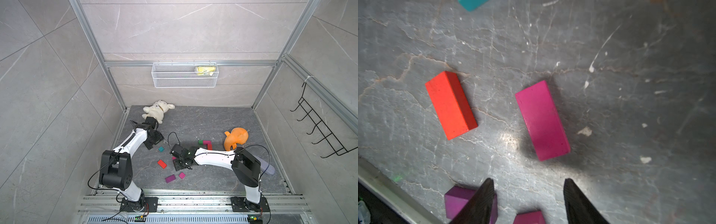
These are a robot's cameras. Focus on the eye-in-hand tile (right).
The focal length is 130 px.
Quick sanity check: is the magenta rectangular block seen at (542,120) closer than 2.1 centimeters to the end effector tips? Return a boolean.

false

